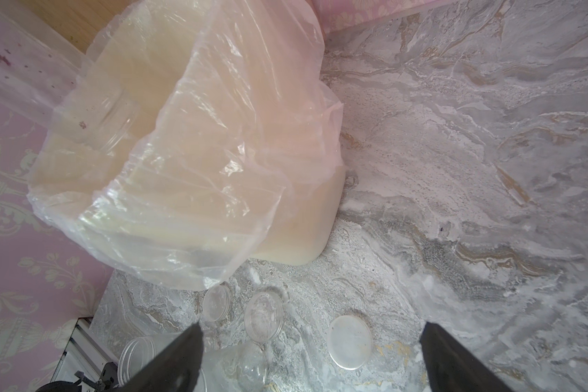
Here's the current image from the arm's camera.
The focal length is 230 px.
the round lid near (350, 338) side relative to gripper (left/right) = right
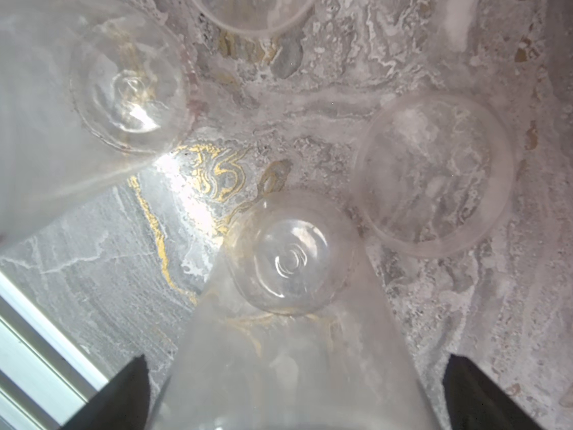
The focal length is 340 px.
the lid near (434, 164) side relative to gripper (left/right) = right
